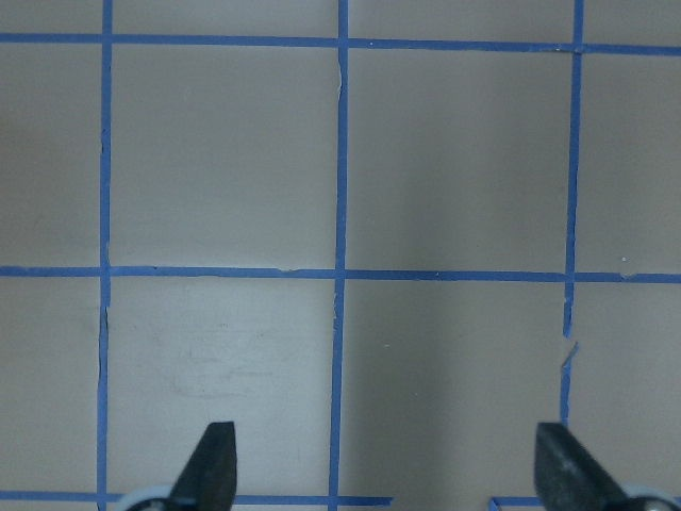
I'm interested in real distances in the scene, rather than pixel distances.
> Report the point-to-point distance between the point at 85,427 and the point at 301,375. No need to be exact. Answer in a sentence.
In the real scene, the point at 85,427 and the point at 301,375 are separated by 23 centimeters, point to point.
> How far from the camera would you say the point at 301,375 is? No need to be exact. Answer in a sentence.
The point at 301,375 appears at a camera distance of 51 centimeters.
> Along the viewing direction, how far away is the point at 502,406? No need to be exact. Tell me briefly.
The depth at the point at 502,406 is 52 centimeters.
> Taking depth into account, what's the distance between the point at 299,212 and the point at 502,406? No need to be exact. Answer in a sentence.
From the point at 299,212 to the point at 502,406 it is 30 centimeters.
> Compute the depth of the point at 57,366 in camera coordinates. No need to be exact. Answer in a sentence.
Judging by eye, the point at 57,366 is 51 centimeters from the camera.
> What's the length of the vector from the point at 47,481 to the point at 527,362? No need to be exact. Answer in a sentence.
Measured in 3D, the distance from the point at 47,481 to the point at 527,362 is 52 centimeters.
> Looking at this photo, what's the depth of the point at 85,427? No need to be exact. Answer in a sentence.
Judging by eye, the point at 85,427 is 51 centimeters from the camera.
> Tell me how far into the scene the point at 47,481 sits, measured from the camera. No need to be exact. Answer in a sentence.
The point at 47,481 has a depth from the camera of 51 centimeters.
